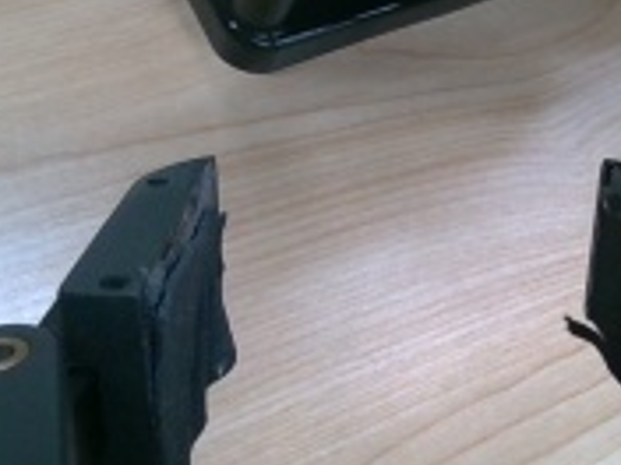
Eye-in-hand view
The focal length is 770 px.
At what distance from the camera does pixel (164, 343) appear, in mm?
77 mm
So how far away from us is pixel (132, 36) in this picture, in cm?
19.5 cm
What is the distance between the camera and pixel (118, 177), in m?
0.183 m
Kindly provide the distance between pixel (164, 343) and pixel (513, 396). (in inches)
5.3 in
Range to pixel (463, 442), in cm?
18.5 cm
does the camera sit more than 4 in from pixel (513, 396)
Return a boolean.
true
